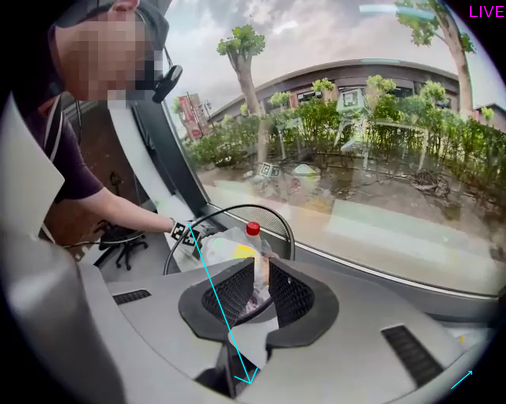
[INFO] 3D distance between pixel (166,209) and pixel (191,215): 502 mm
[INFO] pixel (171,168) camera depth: 589 mm
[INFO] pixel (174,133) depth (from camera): 549 mm
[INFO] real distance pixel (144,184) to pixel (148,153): 363 mm
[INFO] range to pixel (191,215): 851 mm
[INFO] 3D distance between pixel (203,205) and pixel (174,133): 489 mm
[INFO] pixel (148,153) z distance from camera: 1061 mm
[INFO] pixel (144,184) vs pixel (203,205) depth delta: 308 mm
